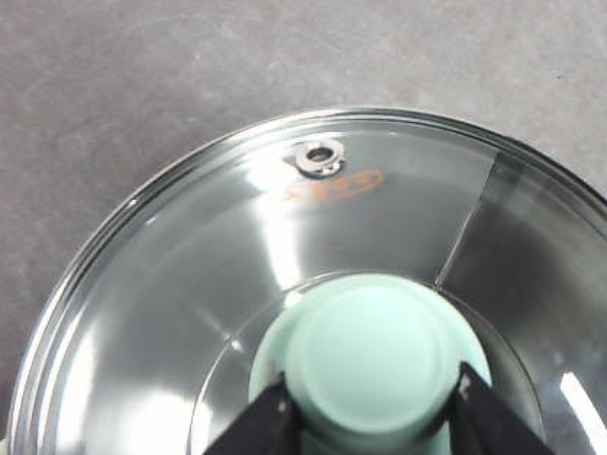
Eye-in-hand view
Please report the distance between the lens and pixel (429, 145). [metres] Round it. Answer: about 0.18m
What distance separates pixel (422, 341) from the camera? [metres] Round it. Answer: about 0.11m
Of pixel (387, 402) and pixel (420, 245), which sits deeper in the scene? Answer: pixel (420, 245)
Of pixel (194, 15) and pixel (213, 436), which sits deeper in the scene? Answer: pixel (194, 15)
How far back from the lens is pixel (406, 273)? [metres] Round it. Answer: about 0.20m
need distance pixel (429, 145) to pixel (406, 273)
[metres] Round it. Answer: about 0.04m
